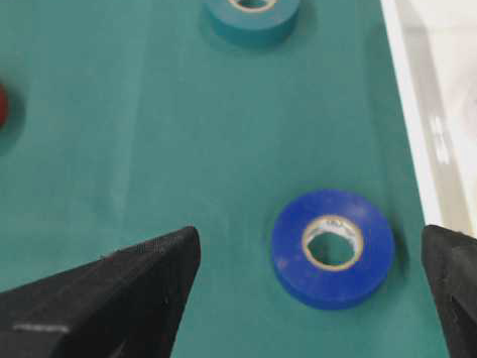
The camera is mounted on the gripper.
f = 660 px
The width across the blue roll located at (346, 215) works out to 7.3 centimetres.
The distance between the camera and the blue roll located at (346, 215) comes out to 40.1 centimetres.
